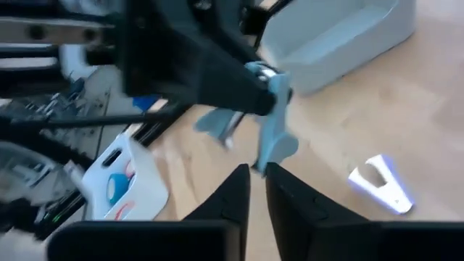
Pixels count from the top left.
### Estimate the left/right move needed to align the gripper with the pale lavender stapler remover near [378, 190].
12.9 cm to the right

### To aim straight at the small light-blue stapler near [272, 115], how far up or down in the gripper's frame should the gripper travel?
2.4 cm up

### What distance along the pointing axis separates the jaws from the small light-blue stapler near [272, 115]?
1.1 cm

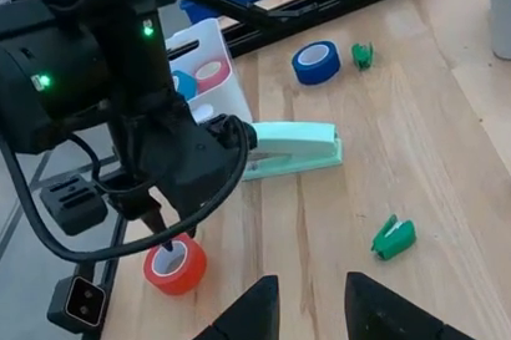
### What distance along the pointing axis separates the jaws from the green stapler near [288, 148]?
32.9 cm

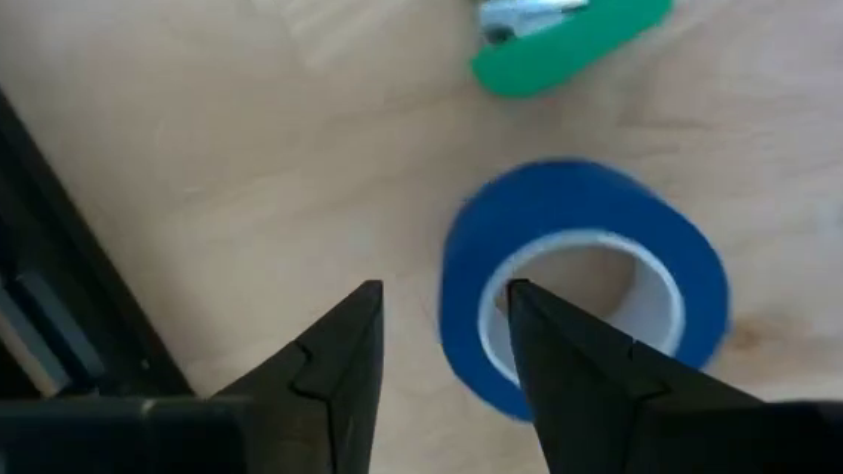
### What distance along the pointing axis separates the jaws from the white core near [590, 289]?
1.9 cm

